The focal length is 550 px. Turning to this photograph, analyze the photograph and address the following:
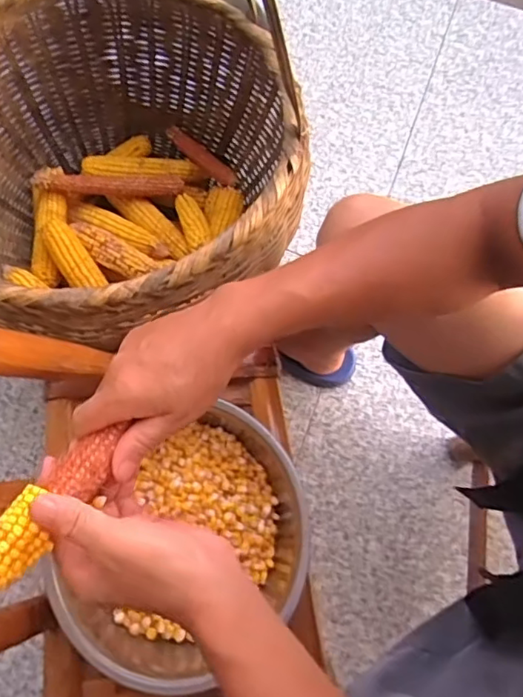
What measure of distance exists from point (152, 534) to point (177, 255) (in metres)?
0.57

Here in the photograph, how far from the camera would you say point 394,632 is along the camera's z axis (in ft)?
2.80

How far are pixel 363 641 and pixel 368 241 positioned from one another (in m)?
0.64

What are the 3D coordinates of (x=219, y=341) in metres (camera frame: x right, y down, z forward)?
(-0.031, -0.009, 0.393)

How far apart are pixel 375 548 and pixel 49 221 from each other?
27.41 inches

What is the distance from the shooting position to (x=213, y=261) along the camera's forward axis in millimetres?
576

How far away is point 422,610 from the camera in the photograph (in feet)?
2.84

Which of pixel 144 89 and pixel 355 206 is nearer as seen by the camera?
pixel 355 206

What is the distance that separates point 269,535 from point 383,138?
82.6 cm

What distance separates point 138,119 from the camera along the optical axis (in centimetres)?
94.4

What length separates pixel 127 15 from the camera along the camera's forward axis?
0.77 metres

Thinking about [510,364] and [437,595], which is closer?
[510,364]

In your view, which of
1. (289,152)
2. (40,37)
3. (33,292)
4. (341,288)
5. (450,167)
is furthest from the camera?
(450,167)

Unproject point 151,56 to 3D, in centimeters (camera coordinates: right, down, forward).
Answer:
(-18.5, -49.3, 84.4)

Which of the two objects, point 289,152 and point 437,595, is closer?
point 289,152

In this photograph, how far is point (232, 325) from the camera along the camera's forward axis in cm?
39.5

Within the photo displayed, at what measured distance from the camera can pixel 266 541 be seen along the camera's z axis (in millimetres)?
563

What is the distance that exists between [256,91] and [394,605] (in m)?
0.77

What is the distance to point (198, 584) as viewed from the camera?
1.195 ft

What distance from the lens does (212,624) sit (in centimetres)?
36.2

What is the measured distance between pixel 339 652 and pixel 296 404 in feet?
1.08

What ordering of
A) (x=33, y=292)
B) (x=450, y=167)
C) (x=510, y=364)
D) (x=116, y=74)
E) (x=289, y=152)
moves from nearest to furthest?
1. (x=510, y=364)
2. (x=33, y=292)
3. (x=289, y=152)
4. (x=116, y=74)
5. (x=450, y=167)

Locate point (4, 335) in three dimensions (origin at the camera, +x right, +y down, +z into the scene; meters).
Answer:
(-0.208, -0.013, 0.432)
